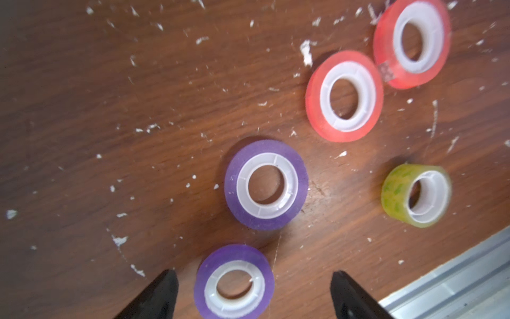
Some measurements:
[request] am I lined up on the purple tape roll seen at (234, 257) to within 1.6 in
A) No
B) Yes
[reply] B
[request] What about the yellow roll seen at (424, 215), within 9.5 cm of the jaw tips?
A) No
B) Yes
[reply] A
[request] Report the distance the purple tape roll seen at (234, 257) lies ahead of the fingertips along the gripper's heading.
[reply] 1.7 cm.
